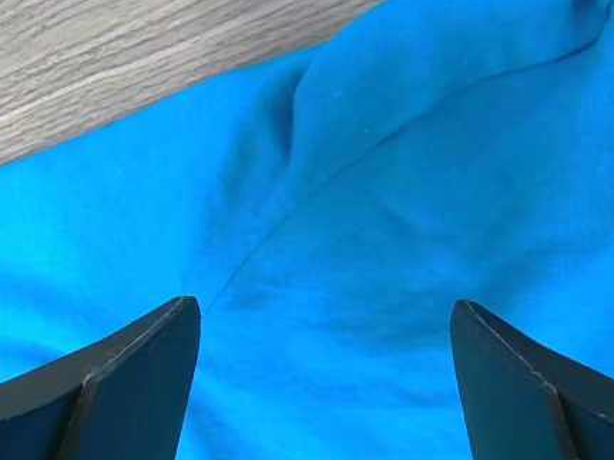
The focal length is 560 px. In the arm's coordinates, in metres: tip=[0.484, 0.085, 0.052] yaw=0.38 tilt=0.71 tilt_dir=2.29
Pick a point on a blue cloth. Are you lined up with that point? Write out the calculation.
Blue cloth: pixel (537, 138)
Where the gripper would land, going straight down: (349, 283)
Gap right in the image ~ 0.053 m
Gap up in the image ~ 0.046 m
Image right, in the arm's axes = (cos(yaw), sin(yaw)) = (cos(0.38), sin(0.38)) = (0.929, 0.371)
Image up, in the arm's axes = (-sin(yaw), cos(yaw)) = (-0.371, 0.929)
Move = gap right * image right + gap up * image up = 0.053 * (0.929, 0.371) + 0.046 * (-0.371, 0.929) = (0.032, 0.062) m
Goal = tip + move = (0.484, 0.085) + (0.032, 0.062) = (0.516, 0.147) m
Length of the move = sqrt(0.032**2 + 0.062**2) = 0.070 m
Lined up (within 0.02 m)? 0.070 >= 0.02, so no
